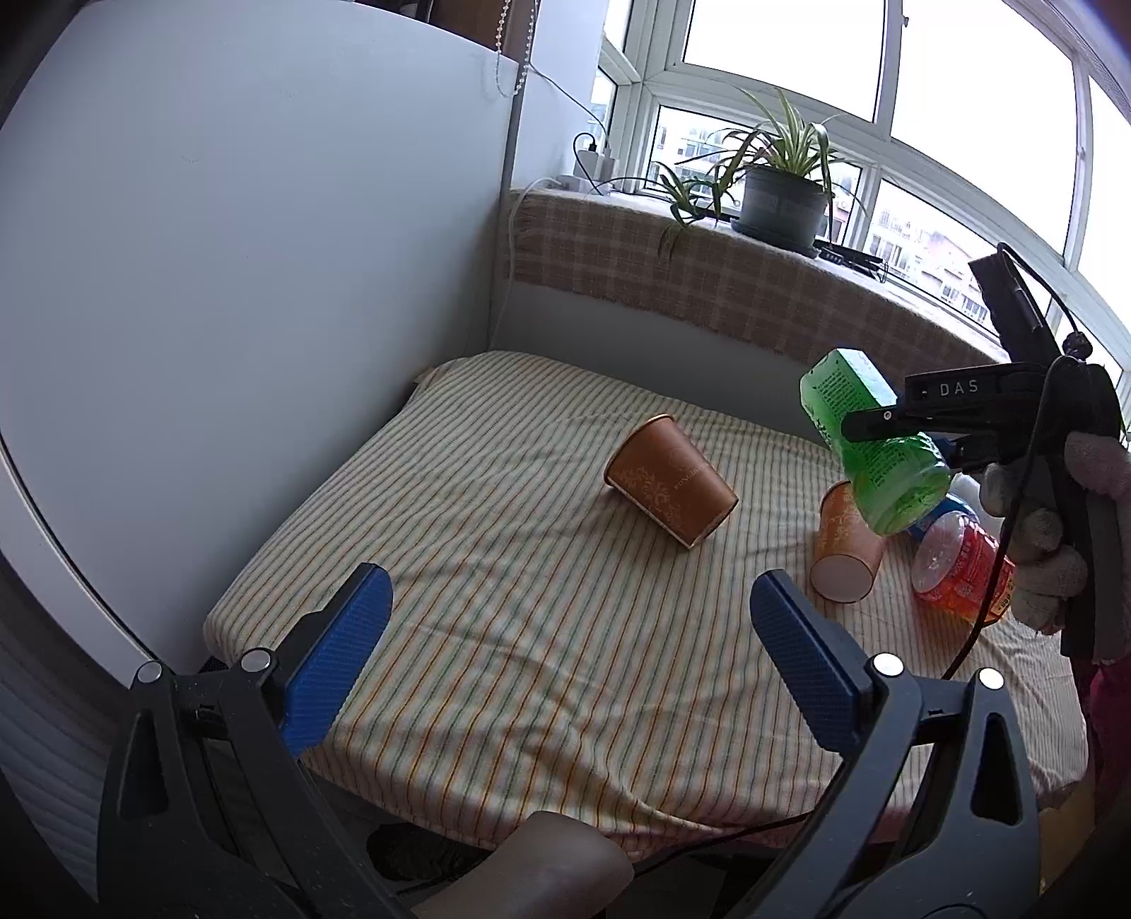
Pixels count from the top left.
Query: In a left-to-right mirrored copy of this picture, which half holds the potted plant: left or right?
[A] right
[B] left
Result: B
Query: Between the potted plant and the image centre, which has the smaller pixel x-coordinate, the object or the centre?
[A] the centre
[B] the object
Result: A
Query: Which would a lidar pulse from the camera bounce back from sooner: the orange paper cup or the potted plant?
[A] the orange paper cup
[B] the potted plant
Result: A
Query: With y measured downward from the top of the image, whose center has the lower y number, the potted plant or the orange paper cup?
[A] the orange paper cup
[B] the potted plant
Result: B
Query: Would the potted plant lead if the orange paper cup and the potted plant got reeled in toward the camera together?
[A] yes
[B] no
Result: B
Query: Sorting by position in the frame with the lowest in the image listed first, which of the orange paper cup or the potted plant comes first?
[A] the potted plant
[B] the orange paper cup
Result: B
